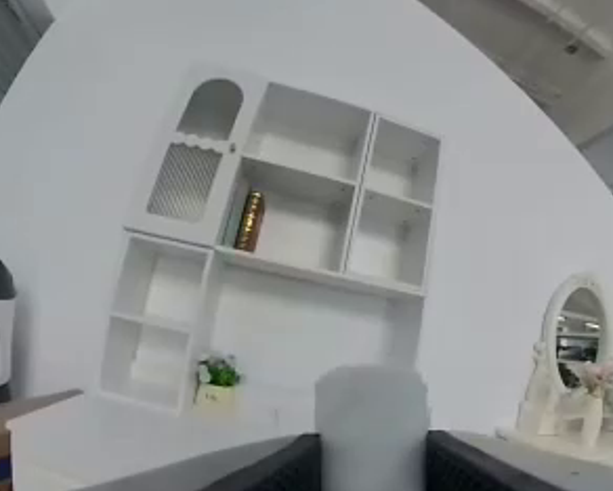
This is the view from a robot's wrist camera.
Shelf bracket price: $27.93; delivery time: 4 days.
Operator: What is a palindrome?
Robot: A palindrome is a word or phrase that reads the same forwards and backwards.
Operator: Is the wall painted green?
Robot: No, it's white.
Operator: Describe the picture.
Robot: A tilted view of a white shelving unit against a white wall, with a few books, a small potted plant, and an oval mirror off to the right.
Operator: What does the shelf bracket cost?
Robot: $27.93
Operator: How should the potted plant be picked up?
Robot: Grip the pot, not the leaves.
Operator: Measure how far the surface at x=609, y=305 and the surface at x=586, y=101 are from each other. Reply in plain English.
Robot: About 4.90m apart.
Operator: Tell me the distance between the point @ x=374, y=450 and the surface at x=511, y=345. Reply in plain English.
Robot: Roughly 1.53m in a straight line.
